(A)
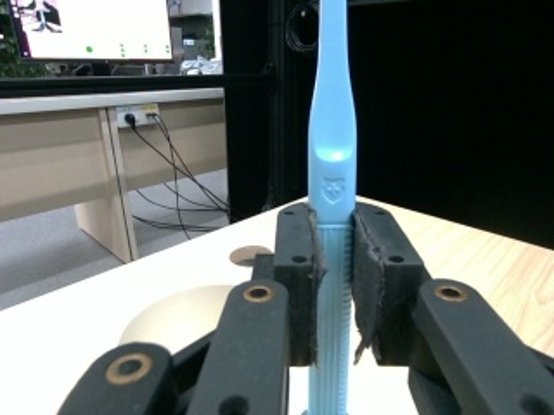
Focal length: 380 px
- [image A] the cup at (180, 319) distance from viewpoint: 196 mm.
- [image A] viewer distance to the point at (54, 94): 911 mm.
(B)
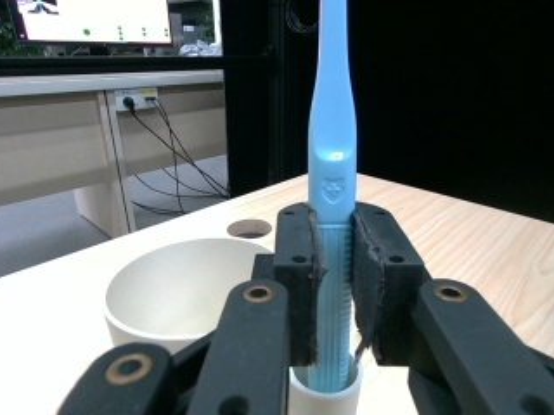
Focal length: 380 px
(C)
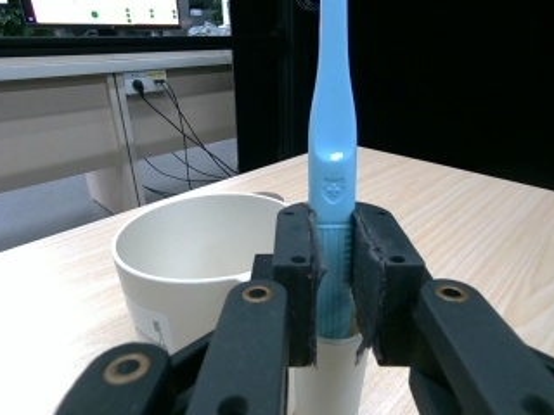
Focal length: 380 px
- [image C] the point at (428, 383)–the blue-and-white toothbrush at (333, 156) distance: 55 mm.
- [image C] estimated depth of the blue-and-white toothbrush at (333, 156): 96 mm.
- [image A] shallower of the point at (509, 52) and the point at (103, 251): The point at (509, 52).
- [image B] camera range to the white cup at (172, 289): 192 mm.
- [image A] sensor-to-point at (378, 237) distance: 85 mm.
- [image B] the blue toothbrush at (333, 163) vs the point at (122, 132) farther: The point at (122, 132).
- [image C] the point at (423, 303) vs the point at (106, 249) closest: The point at (423, 303).
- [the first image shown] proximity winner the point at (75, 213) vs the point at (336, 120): The point at (336, 120).
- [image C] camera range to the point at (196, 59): 1566 mm.
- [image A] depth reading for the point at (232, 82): 1208 mm.
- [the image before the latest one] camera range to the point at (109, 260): 365 mm.
